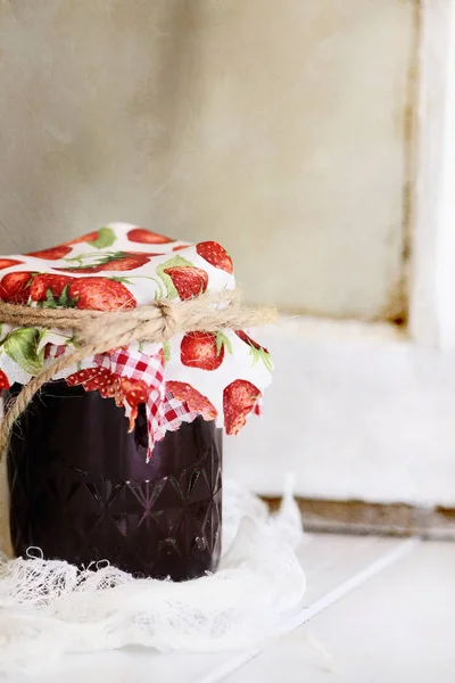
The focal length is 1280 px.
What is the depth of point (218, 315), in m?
0.442
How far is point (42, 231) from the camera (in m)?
0.558
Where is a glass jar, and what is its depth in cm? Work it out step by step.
Position in the image: (114, 487)
Opposite edges: (9, 446), (218, 531)
Apparent size = √((218 − 9)² + (531 − 446)²) = 226 px
Real size ≈ 7.9 cm
Depth = focal length × real size / apparent size = 1280 × 7.9 / 226 = 44.7 cm
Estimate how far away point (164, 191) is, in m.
0.549
